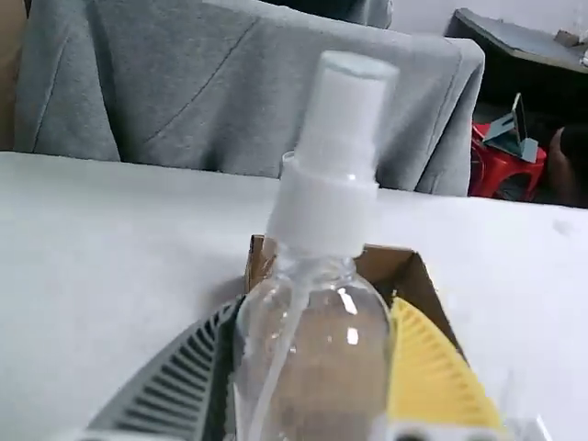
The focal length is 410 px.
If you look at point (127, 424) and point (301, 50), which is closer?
point (127, 424)

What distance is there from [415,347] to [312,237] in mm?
37

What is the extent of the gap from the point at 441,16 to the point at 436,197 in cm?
184.3

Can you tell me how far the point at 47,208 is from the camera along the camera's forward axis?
1.317 feet

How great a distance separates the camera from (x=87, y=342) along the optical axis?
0.304 metres

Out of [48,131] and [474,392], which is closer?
[474,392]

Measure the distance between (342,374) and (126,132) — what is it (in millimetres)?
466

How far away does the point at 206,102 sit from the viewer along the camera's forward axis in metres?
0.461

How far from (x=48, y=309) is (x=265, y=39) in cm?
31.1

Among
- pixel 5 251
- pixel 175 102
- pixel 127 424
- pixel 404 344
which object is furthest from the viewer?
pixel 175 102

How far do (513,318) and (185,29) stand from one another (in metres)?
0.420

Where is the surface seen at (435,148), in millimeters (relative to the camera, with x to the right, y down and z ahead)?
(187, -98, 553)

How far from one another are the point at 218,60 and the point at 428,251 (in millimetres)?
301

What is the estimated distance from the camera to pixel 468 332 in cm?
37.2

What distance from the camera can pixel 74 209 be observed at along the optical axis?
40.7 centimetres

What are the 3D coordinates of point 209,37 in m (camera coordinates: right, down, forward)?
(-0.085, -0.183, 0.412)

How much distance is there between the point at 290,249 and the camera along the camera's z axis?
91mm

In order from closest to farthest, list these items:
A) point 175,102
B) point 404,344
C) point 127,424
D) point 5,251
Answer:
1. point 127,424
2. point 404,344
3. point 5,251
4. point 175,102

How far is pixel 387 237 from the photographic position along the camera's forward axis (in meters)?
0.460

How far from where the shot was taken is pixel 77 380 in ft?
0.923

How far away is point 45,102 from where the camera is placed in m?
0.447

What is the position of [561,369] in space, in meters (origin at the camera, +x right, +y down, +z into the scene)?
(0.229, 0.127, 0.356)

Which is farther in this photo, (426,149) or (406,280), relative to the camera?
(426,149)
